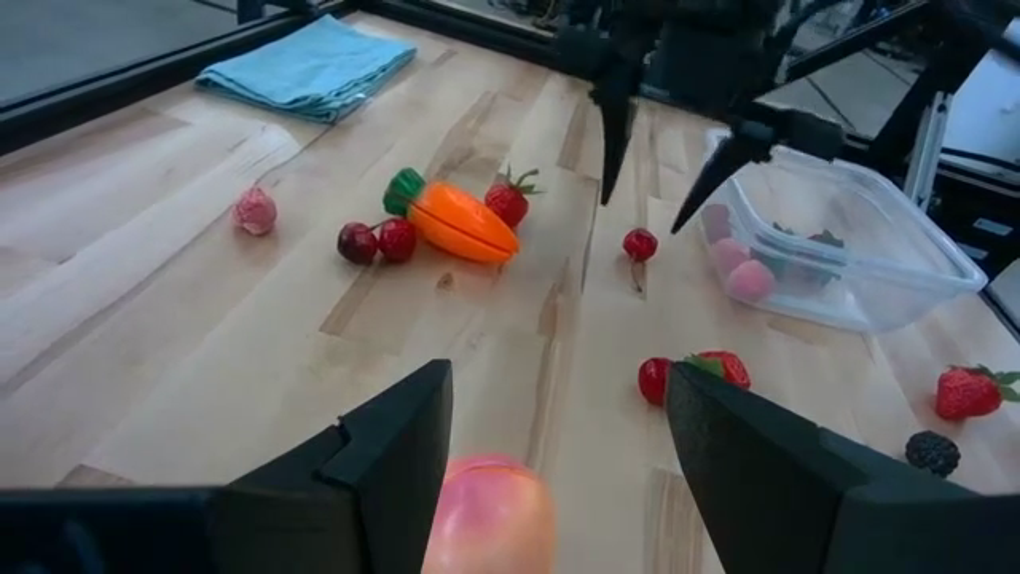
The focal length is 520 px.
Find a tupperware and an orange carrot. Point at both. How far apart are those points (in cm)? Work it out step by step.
Tupperware: at (893, 239), depth: about 43.5 cm
Orange carrot: at (459, 224), depth: about 33.6 cm
Gap in the image plane: about 35.8 cm
Depth gap = 43.5 - 33.6 = 9.9 cm
Straight-line distance = sqrt(gap in the image plane^2 + depth gap^2) = sqrt(35.8^2 + 9.9^2) = 37.1 cm
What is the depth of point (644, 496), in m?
0.252
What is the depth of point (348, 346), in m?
0.280
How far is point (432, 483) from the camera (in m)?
0.089
